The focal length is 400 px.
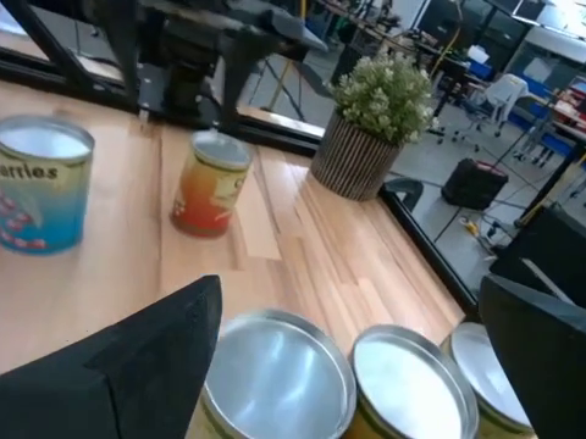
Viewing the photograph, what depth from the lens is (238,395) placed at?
0.155m

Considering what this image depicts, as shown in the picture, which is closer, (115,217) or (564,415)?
(564,415)

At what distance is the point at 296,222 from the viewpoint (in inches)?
21.55

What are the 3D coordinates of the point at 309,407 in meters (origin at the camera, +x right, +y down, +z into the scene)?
(0.007, 0.077, 0.160)

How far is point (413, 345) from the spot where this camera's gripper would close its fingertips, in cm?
12.5

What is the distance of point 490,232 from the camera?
312.5cm

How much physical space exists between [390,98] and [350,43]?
439.1cm

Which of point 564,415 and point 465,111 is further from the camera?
point 465,111

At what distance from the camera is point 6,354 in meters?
0.275

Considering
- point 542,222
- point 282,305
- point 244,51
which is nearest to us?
point 244,51

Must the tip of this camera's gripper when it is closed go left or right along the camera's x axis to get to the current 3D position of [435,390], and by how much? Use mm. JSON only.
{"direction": "right", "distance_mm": 54}

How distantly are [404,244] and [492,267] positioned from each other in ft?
7.379

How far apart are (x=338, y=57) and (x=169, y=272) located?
4828 mm

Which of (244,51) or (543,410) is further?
(244,51)

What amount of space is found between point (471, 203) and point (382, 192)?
3.006 metres

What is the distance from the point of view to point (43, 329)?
298mm

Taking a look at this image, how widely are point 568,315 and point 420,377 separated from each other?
0.137 m

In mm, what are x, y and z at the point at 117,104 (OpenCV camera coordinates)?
(-264, -175, 619)

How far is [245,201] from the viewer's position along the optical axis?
21.38 inches

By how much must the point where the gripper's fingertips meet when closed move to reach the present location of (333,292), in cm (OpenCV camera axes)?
(3.0, 6.4, 34.7)

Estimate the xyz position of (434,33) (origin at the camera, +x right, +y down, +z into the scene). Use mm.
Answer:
(1527, -2012, 4181)

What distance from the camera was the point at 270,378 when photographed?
0.166 m

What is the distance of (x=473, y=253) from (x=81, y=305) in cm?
288.3

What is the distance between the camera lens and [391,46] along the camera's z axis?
14.234 ft

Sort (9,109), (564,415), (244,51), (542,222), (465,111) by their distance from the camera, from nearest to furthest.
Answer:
1. (564,415)
2. (244,51)
3. (9,109)
4. (542,222)
5. (465,111)

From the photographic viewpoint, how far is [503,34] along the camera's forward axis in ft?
14.131

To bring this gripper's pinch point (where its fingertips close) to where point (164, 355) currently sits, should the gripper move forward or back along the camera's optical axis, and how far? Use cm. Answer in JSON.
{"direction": "back", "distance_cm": 3.2}
